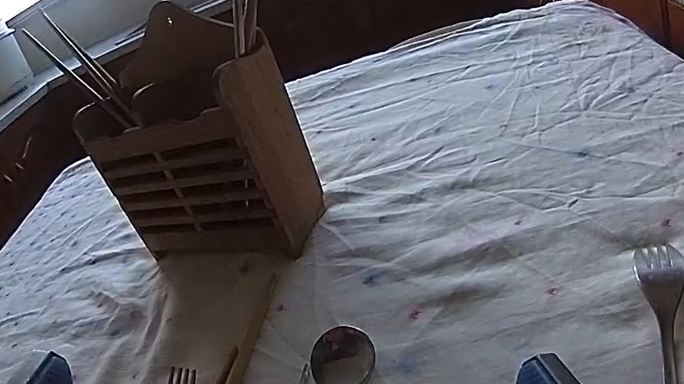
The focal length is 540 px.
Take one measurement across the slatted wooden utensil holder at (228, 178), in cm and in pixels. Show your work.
Physical size ≈ 13.4 cm
Edges: (169, 78), (234, 251)
Size in pixels = √((234 - 169)² + (251 - 78)²) = 185 px
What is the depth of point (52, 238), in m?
0.571
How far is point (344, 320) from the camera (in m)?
0.297
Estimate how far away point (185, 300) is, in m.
0.370
